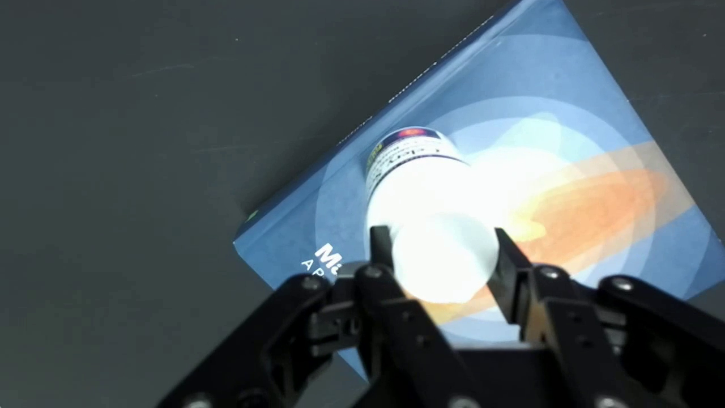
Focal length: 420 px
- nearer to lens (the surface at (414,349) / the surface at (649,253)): the surface at (414,349)
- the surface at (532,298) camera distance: 115 millimetres
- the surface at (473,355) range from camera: 94 millimetres
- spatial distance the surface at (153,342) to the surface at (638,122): 393 millimetres
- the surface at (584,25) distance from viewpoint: 249 millimetres
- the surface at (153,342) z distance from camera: 360 millimetres
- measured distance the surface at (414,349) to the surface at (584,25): 246 millimetres
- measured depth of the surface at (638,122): 224 millimetres
